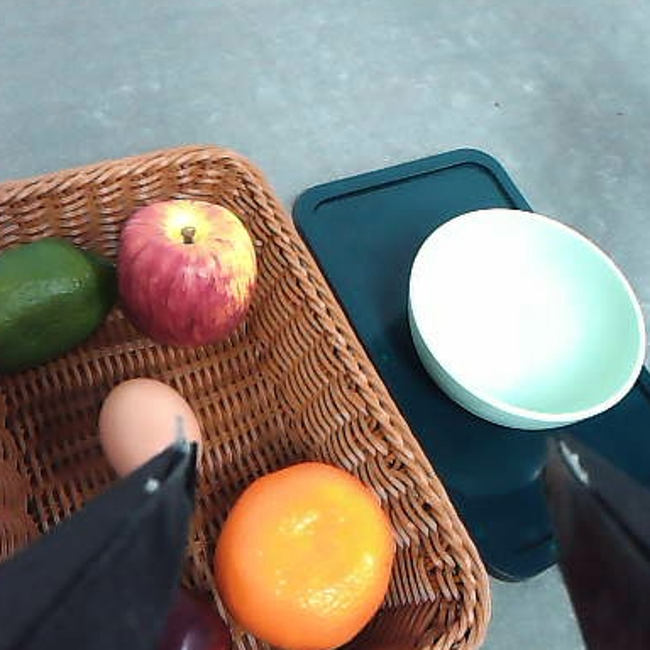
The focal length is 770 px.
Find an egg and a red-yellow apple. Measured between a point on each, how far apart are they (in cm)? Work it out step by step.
Egg: pixel (144, 417), depth ≈ 36.0 cm
Red-yellow apple: pixel (185, 261), depth ≈ 37.5 cm
Difference in the image plane ≈ 7.5 cm
Depth difference = 37.5 − 36.0 = 1.5 cm
Distance = √(difference in the image plane² + depth difference²) = √(7.5² + 1.5²) = 7.6 cm
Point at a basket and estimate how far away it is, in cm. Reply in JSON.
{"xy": [5, 451], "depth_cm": 36.9}
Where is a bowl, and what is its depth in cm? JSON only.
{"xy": [528, 332], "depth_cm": 48.9}
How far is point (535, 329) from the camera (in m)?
0.490
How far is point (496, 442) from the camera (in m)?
0.449
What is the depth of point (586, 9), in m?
0.724
